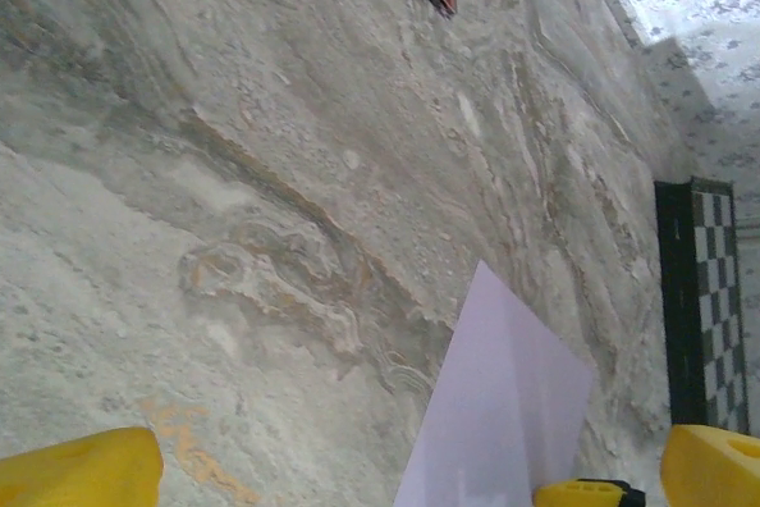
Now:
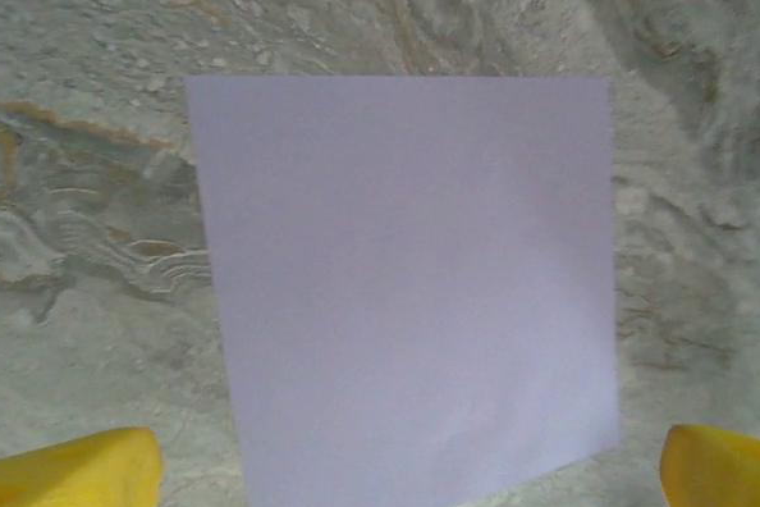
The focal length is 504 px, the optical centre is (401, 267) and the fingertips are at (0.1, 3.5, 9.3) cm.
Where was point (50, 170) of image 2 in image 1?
[375, 297]
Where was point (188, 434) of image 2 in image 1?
[370, 486]
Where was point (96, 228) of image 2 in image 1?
[380, 336]
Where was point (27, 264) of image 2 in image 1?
[347, 344]
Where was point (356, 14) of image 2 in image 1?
[500, 272]
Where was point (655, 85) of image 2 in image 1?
[594, 357]
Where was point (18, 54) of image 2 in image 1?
[385, 236]
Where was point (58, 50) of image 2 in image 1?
[399, 240]
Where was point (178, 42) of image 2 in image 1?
[439, 256]
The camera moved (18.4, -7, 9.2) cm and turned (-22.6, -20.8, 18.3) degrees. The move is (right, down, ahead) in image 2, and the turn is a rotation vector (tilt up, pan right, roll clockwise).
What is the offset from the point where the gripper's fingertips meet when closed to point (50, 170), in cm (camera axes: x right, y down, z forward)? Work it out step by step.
Same point in image 1: (375, 297)
Lens distortion: small
With the camera's turn undone = (375, 297) rotated by (22.6, 20.8, -18.3) degrees = (544, 65)
Parallax in x = 544 - 50 = 494 px
Pixels from centre = 544 - 401 = 143 px
Depth = (focal length * move right - pixels from centre * move ahead) / parallax = (504 * 18.4 - 143 * 9.2) / 494 = (9273.6 - 1315.6) / 494 = 7958 / 494 = 16.1 cm
Right of the camera ~ -11.4 cm
Down from the camera ~ -3.1 cm
From the fingertips = (right, down, depth) - fingertips = (-11.4, -3.1, 16.1) - (0.1, 3.5, 9.3) = (-11.5, -6.6, 6.8) cm
Would the fingertips close on that exact spot? no
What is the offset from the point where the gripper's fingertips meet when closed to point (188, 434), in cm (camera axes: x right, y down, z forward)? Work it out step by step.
Same point in image 1: (370, 486)
Lens distortion: small
With the camera's turn undone = (370, 486) rotated by (22.6, 20.8, -18.3) degrees = (591, 252)
Parallax in x = 591 - 188 = 403 px
Pixels from centre = 591 - 401 = 190 px
Depth = (focal length * move right - pixels from centre * move ahead) / parallax = (504 * 18.4 - 190 * 9.2) / 403 = (9273.6 - 1748) / 403 = 7525.6 / 403 = 18.7 cm
Right of the camera = (x - centre x) * depth / focal length = (188 - 401) * 18.7 / 504 = -7.9 cm
Down from the camera = (y - centre y) * depth / focal length = (434 - 267) * 18.7 / 504 = 6.2 cm
From the fingertips = (right, down, depth) - fingertips = (-7.9, 6.2, 18.7) - (0.1, 3.5, 9.3) = (-8.0, 2.7, 9.4) cm
Would the fingertips close on that exact spot? no
